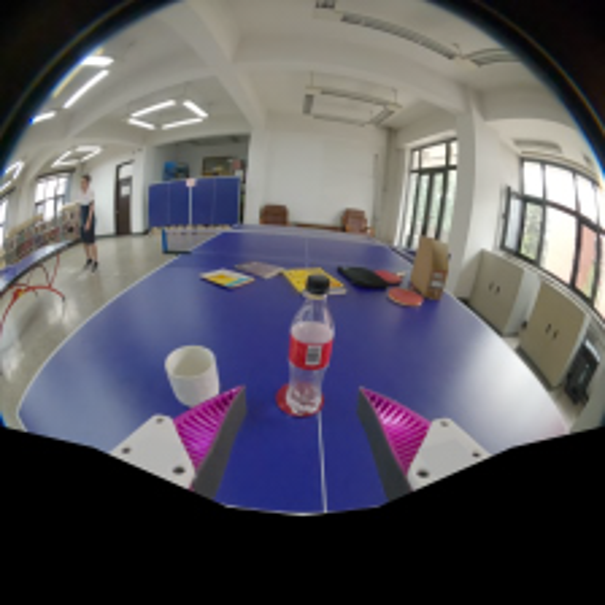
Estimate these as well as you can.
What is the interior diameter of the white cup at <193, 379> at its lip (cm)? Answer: approximately 8.1 cm
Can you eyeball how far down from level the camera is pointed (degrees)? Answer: approximately 25 degrees
